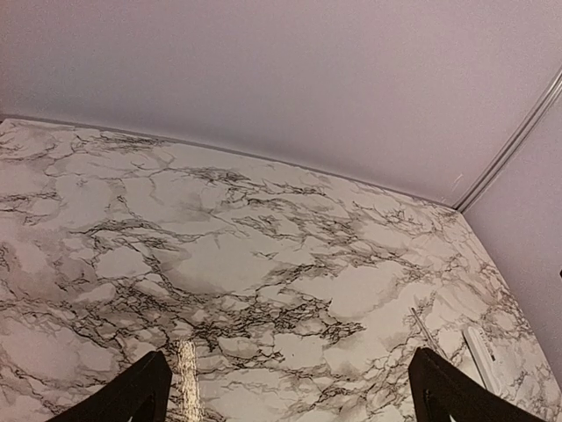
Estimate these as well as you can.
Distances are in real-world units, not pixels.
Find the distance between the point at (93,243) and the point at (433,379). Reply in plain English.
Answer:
Straight-line distance, the point at (93,243) to the point at (433,379): 32.0 cm.
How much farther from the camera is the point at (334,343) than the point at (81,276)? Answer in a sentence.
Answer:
Along the optical axis, the point at (334,343) is offset behind the point at (81,276) by 7.3 cm.
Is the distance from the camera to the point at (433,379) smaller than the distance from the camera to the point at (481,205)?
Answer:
Yes
